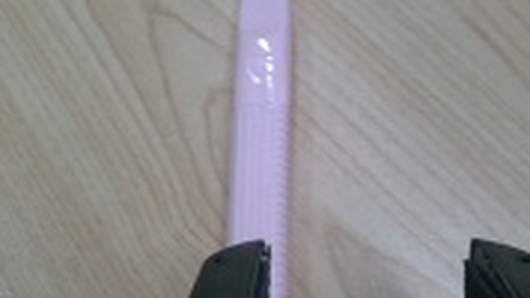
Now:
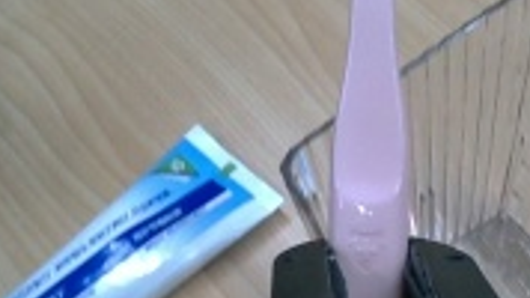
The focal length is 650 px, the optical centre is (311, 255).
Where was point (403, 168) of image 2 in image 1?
moved
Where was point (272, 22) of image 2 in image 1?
out of view
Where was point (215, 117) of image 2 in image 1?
out of view
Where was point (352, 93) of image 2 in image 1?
moved
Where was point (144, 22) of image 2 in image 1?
out of view
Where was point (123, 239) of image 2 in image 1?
out of view
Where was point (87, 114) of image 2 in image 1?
out of view
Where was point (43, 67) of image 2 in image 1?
out of view
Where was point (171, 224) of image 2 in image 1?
out of view
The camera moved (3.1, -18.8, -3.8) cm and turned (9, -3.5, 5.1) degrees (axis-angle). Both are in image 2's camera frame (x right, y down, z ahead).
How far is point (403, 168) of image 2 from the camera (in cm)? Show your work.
In image 1: it moved, so can't triangulate
Depth ≈ 8.8 cm
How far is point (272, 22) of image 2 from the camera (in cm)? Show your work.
In image 1: out of view, so can't triangulate
Depth ≈ 32.5 cm
